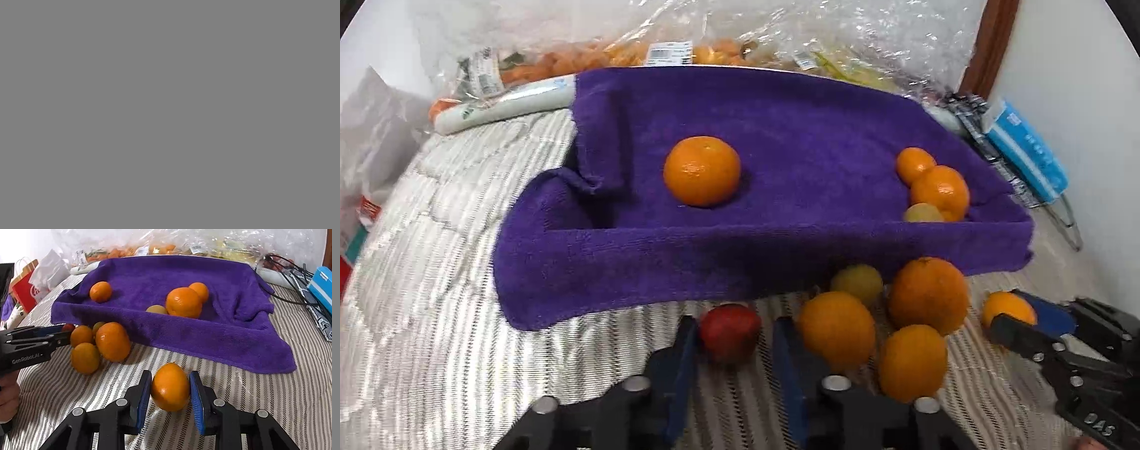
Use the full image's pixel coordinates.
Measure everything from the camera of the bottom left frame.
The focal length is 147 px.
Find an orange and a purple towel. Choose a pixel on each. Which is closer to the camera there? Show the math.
Orange: pixel (169, 387), depth ≈ 9.7 cm
Purple towel: pixel (162, 270), depth ≈ 29.7 cm
Comparison: 9.7 < 29.7
Closer to the camera: orange
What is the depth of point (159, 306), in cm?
16.9
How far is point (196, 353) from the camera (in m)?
0.150
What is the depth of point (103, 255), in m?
0.407
